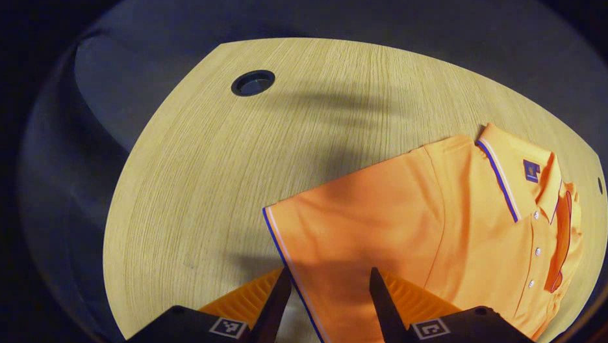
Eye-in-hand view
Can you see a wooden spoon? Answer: No.
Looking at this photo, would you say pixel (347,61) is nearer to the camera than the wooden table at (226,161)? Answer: No.
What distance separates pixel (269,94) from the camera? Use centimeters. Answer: 21.2 cm.
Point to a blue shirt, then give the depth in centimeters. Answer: Blue shirt not visible.
